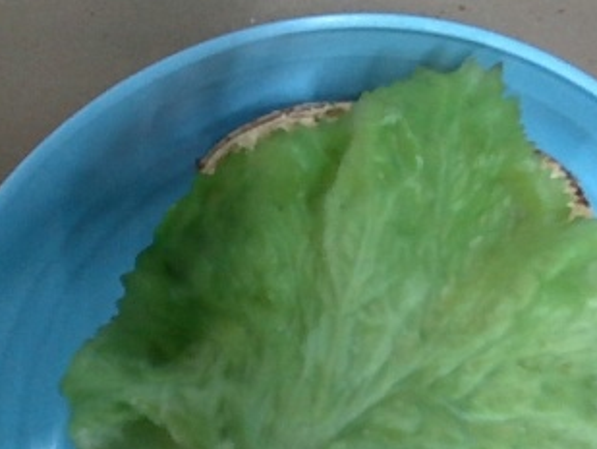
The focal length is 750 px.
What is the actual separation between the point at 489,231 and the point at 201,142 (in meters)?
0.066

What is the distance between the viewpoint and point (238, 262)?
14.3 centimetres

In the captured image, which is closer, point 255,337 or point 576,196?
point 255,337

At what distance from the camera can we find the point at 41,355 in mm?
163

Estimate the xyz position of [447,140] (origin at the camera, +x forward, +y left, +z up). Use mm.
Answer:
(149, -29, 17)

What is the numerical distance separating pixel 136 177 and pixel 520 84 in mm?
88

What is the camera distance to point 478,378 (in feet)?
0.472

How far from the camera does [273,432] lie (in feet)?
0.439

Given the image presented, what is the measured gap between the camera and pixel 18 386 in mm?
160

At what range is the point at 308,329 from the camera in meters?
0.139

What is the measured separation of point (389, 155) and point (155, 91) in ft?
0.162

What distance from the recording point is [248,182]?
14.5 cm

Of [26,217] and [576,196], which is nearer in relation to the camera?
[26,217]

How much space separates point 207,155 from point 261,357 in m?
0.052

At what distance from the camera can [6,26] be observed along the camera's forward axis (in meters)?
0.172

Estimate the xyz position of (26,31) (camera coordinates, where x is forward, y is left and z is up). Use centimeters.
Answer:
(17.3, 6.3, 4.4)

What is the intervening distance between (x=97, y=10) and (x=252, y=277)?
0.257 ft

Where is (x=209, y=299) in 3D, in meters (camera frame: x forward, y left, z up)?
(0.143, 0.017, -0.014)

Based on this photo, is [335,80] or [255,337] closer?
[255,337]

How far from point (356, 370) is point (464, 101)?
59mm

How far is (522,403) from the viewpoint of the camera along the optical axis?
147 millimetres
